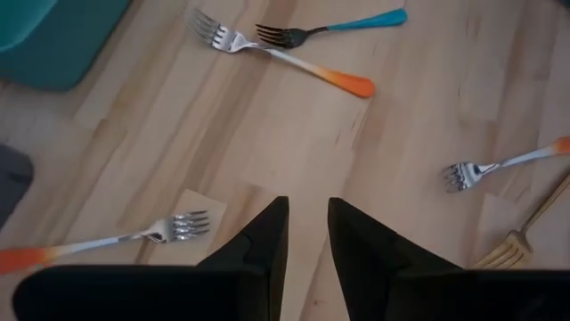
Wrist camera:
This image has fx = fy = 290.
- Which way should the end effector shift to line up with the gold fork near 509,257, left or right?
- Right.
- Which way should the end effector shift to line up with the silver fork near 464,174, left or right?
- Right.
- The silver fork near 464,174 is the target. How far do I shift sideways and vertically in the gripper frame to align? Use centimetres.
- Right 17 centimetres, down 5 centimetres.
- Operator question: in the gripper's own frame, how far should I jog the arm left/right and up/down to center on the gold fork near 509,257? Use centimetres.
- Right 20 centimetres, down 12 centimetres.
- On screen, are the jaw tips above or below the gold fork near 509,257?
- Above.
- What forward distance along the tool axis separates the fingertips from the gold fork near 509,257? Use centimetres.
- Roughly 13 centimetres.
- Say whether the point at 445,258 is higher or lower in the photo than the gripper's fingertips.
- Lower.
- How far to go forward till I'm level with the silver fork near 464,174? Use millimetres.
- Roughly 168 millimetres.
